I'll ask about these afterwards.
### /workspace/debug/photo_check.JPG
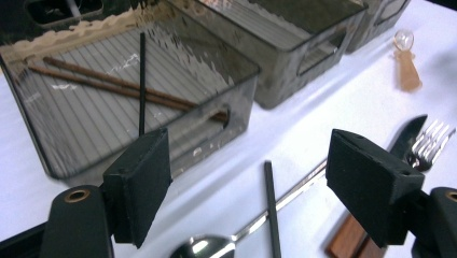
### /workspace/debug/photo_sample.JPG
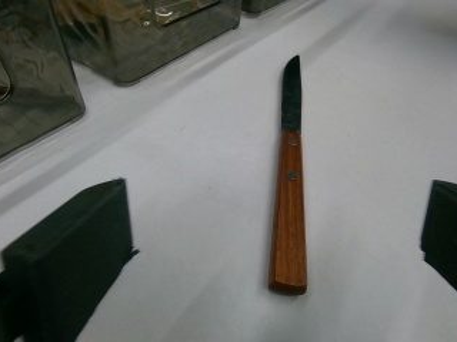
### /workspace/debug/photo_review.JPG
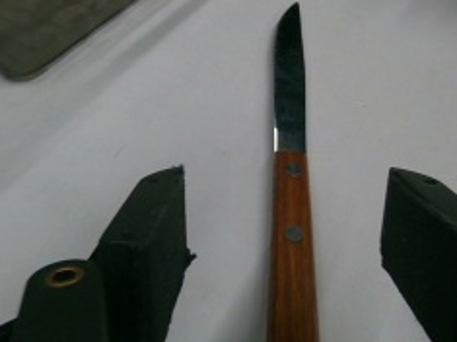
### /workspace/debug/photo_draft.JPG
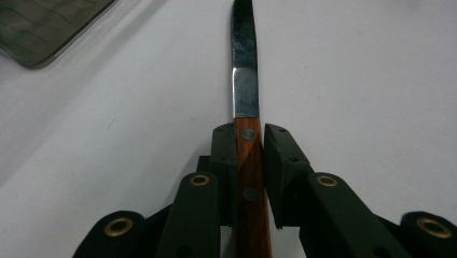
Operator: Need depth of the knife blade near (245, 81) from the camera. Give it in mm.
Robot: 114 mm, roughly.
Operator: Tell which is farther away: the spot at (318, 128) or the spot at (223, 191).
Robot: The more distant is the spot at (318, 128).
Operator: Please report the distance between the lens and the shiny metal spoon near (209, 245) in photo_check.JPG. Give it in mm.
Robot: It's about 162 mm away.
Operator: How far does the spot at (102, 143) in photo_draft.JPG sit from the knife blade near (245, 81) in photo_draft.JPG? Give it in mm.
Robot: They're about 77 mm apart.
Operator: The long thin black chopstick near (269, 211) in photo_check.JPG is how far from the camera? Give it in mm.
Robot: I'd say 191 mm.
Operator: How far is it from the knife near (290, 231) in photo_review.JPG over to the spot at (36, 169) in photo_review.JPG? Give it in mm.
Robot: Around 99 mm.
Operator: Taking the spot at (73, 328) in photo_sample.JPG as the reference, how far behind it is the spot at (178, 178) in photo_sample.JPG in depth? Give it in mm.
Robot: 107 mm farther.
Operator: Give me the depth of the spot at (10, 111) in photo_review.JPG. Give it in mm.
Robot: Close to 179 mm.
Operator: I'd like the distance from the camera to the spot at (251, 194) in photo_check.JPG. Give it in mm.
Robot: The depth is 201 mm.
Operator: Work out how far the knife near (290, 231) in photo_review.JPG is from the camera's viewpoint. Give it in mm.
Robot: The depth is 143 mm.
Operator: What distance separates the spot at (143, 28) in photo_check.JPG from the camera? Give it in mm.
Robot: About 332 mm from the camera.
